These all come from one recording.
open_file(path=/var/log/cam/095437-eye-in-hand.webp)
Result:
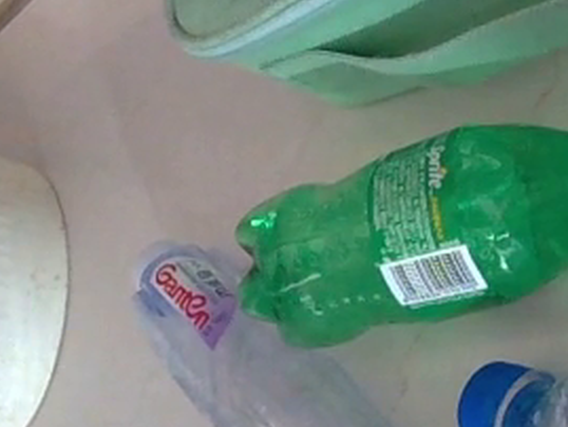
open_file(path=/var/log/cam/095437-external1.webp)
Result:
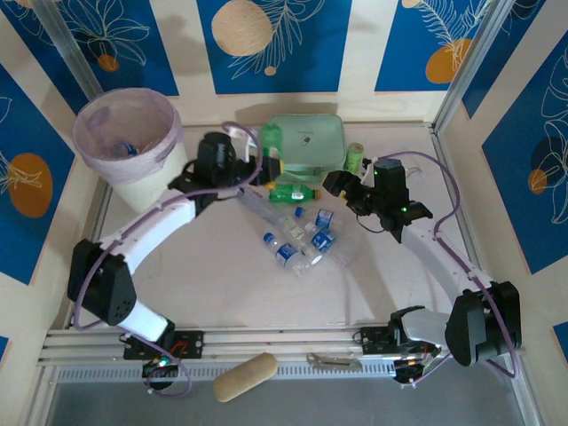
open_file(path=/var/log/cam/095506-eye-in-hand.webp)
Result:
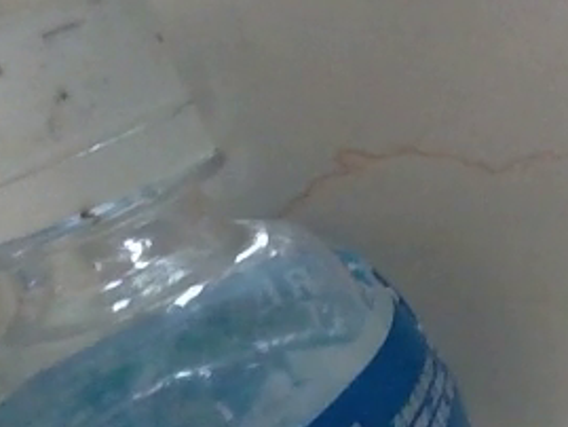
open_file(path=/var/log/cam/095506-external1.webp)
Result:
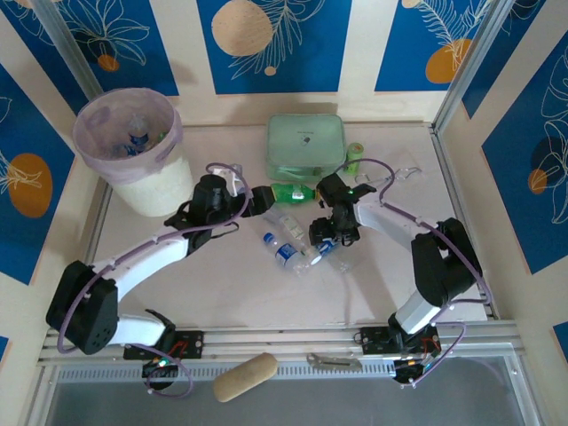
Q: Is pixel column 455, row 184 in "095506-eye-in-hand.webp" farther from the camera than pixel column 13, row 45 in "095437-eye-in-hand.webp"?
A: no
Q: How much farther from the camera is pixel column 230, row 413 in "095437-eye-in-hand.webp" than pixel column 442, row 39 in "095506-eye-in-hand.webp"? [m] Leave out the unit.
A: 0.202
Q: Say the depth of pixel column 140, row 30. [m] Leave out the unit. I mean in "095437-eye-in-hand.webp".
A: 0.543
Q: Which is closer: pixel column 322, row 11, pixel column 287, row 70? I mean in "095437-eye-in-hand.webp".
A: pixel column 322, row 11
